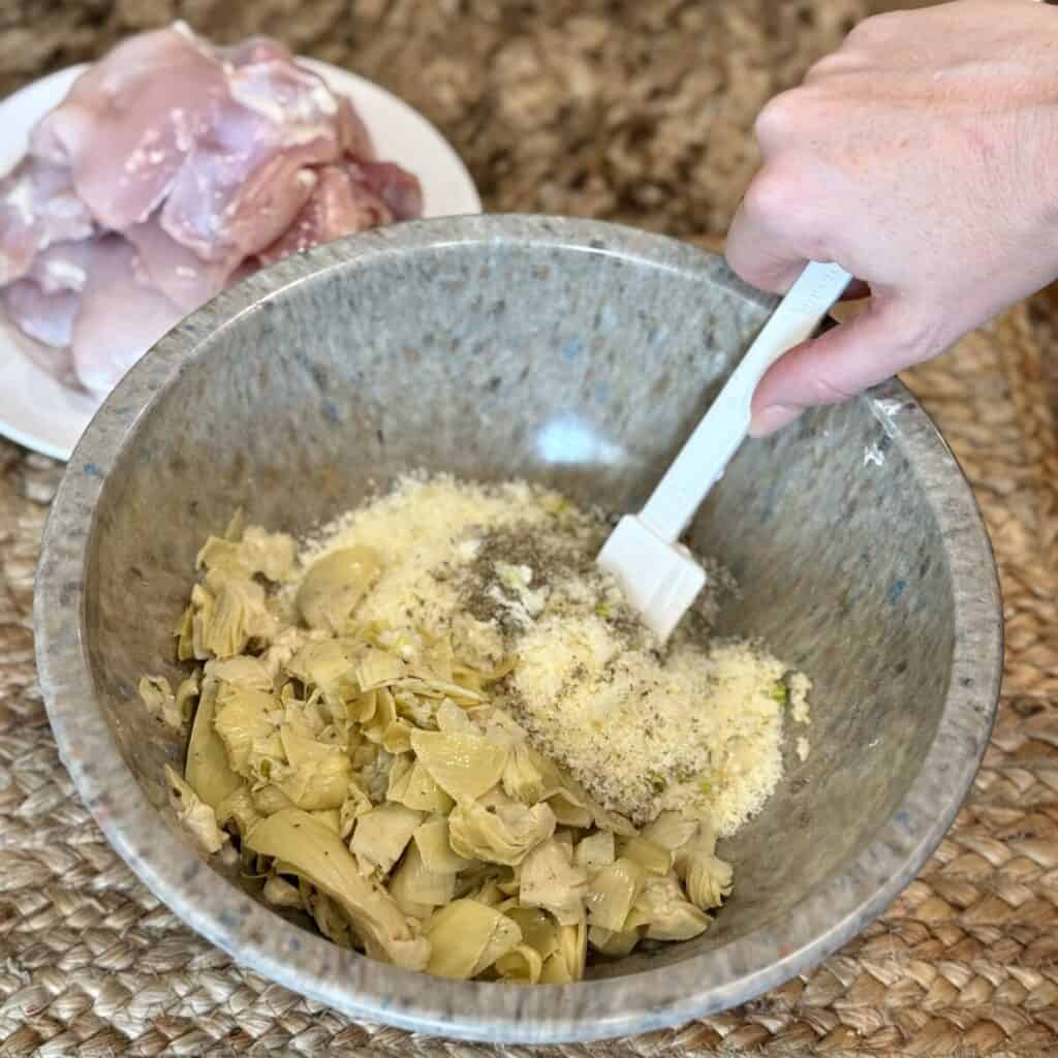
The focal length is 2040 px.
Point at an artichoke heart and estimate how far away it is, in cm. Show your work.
Location: (337, 586)
Edges: (305, 622), (370, 549)
Span in the image = sqrt((370 - 305)**2 + (622 - 549)**2) = 98 px
True span ~ 3.0 cm
Distance from the camera = focal length * true span / span in the image = 2040 * 3.0 / 98 = 62.4 cm
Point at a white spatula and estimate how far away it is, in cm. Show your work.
Location: (706, 461)
Edges: (629, 601), (820, 265)
Span in the image = sqrt((820 - 629)**2 + (601 - 265)**2) = 386 px
True span ~ 11.8 cm
Distance from the camera = focal length * true span / span in the image = 2040 * 11.8 / 386 = 62.4 cm
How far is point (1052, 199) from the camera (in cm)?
52.4
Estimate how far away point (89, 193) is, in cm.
70.1
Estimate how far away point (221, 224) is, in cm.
69.7
